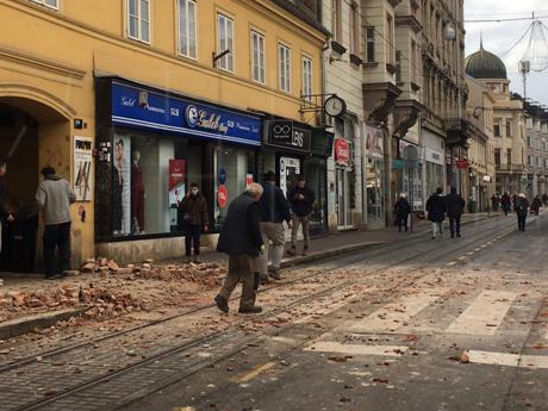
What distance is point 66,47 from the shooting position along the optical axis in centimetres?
1413

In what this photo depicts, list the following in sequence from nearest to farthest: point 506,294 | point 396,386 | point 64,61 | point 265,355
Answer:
point 396,386 → point 265,355 → point 506,294 → point 64,61

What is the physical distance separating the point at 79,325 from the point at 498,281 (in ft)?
24.8

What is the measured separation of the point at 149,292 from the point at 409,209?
22.0m

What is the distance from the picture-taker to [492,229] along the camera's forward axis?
33.9m

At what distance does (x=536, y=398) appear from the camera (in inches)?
236

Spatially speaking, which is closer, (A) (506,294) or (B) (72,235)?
(A) (506,294)

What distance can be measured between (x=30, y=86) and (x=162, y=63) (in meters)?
4.91

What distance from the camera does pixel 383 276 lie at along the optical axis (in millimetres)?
14338

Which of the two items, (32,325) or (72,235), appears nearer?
(32,325)

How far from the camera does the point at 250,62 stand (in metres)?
22.6

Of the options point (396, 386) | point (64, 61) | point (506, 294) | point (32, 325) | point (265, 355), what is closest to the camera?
point (396, 386)

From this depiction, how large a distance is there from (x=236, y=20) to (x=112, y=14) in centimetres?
643

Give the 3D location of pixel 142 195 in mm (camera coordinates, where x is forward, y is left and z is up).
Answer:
(16545, 2795, 208)

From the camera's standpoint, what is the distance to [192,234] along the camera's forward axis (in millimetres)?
17116

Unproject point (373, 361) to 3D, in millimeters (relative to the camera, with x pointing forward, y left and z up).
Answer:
(7171, -897, -1402)

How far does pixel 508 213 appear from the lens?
60.4 m

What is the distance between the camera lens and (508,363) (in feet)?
23.4

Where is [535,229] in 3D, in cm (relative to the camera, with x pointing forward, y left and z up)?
(3410, -1133, -101)

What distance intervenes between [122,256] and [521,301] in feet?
25.7

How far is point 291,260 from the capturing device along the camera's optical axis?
56.5 ft

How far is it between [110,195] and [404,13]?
2669 cm

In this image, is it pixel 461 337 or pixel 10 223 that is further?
pixel 10 223
